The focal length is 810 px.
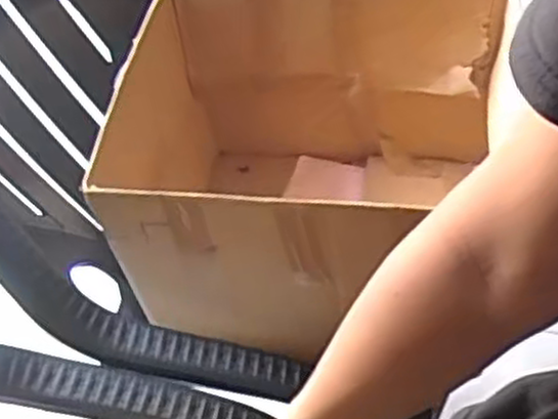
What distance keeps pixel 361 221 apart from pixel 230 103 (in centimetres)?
39.0

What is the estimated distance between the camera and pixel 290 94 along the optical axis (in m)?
1.135

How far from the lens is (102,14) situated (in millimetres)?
1047

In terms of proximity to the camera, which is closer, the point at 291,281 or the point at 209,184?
the point at 291,281

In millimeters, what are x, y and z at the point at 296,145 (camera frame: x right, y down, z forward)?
(26, -94, 1222)

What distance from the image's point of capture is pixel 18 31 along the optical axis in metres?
0.963

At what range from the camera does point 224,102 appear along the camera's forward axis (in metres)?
1.130

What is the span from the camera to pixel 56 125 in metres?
1.004

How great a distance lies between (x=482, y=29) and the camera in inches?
40.17

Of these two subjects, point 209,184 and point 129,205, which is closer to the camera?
point 129,205

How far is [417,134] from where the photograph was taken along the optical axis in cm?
116.9

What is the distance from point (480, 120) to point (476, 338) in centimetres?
77.1

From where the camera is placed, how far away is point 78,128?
102.3 centimetres

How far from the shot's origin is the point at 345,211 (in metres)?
0.806

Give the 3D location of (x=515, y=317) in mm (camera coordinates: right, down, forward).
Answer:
(107, 49, 370)

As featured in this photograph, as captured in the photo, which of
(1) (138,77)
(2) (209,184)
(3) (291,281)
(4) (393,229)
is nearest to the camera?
(4) (393,229)

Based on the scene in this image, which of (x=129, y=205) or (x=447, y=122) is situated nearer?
(x=129, y=205)

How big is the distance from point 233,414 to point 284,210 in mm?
225

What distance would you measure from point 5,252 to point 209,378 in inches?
10.23

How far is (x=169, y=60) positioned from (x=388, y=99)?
11.80 inches

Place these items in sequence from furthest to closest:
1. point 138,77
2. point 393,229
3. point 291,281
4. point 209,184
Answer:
1. point 209,184
2. point 138,77
3. point 291,281
4. point 393,229

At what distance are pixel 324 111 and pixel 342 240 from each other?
35.9 cm

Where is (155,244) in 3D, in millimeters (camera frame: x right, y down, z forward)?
(-140, 39, 913)
